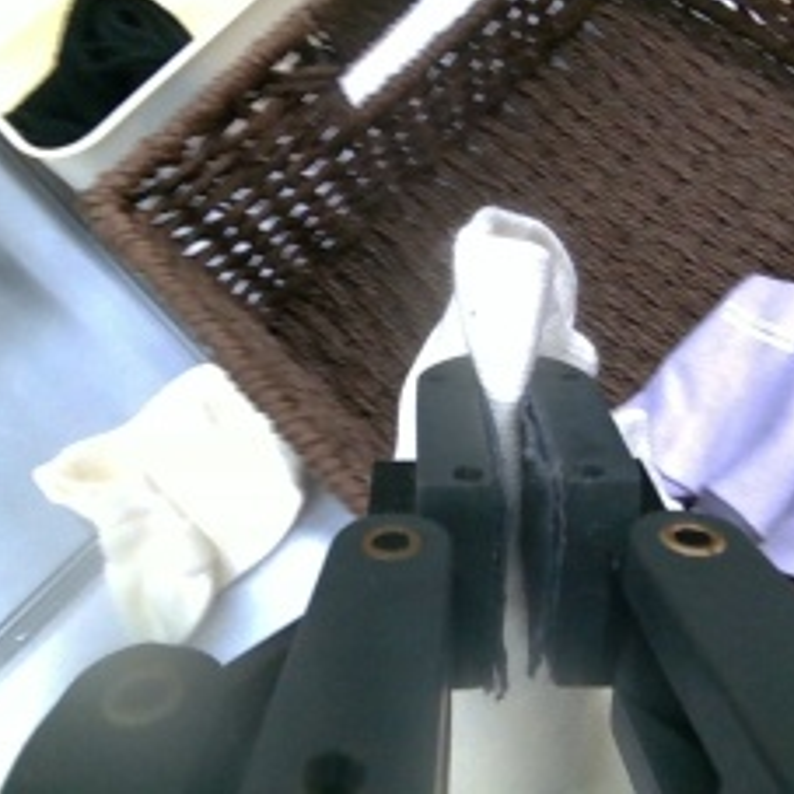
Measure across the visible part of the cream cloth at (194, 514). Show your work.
Actual size ≈ 7.7 cm
Edge pixels: (134, 421), (235, 576)
Size in the image = √((235 − 134)² + (576 − 421)²) = 185 px
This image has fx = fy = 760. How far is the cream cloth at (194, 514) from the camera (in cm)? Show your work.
Distance = focal length × actual size / size in the image = 760 × 7.7 / 185 = 31.6 cm
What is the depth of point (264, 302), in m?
0.31
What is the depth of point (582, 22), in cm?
34.9
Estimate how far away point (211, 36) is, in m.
0.30
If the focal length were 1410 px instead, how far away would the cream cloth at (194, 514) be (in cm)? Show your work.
Distance = focal length × actual size / size in the image = 1410 × 7.7 / 185 = 58.7 cm
